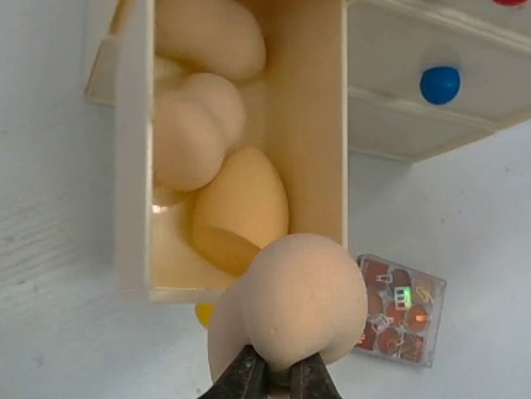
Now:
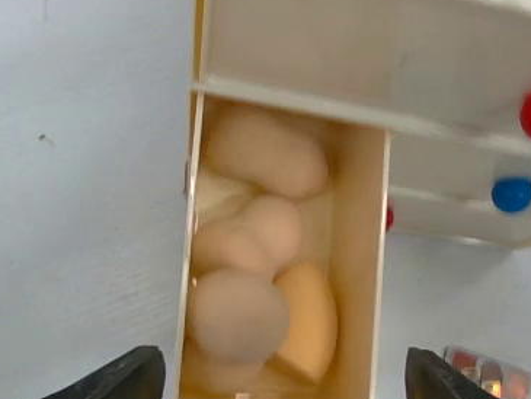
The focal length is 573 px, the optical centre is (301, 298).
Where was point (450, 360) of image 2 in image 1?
[364, 268]
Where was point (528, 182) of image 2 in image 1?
[455, 72]
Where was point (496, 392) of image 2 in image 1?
[407, 297]
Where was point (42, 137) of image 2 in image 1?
out of view
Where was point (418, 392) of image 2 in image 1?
on the gripper
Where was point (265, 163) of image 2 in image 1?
[204, 37]
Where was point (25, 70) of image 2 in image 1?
out of view
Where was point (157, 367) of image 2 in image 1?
on the gripper
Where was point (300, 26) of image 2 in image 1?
out of view
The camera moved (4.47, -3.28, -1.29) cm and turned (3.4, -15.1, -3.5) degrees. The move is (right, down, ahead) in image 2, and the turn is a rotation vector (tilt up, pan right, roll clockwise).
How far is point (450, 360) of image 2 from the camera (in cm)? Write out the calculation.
Match in image 1: (364, 268)
Lens distortion: small
With the camera's turn undone = (364, 268) rotated by (-3.4, 15.1, 3.5) degrees = (526, 310)
Parallax in x = 526 - 450 = 76 px
Pixels from centre = 526 - 301 = 225 px
Depth = (focal length × move right - pixels from centre × move ahead) / parallax = (573 × 4.47 - 225 × (-1.29)) / 76 = (2561.31 - (-290.25)) / 76 = 2851.56 / 76 = 37.5 cm
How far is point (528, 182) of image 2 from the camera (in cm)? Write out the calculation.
Match in image 1: (455, 72)
Lens distortion: small
With the camera's turn undone = (455, 72) rotated by (-3.4, 15.1, 3.5) degrees = (642, 102)
Parallax in x = 642 - 528 = 114 px
Pixels from centre = 642 - 301 = 341 px
Depth = (focal length × move right - pixels from centre × move ahead) / parallax = (573 × 4.47 - 341 × (-1.29)) / 114 = (2561.31 - (-439.89)) / 114 = 3001.2 / 114 = 26.3 cm
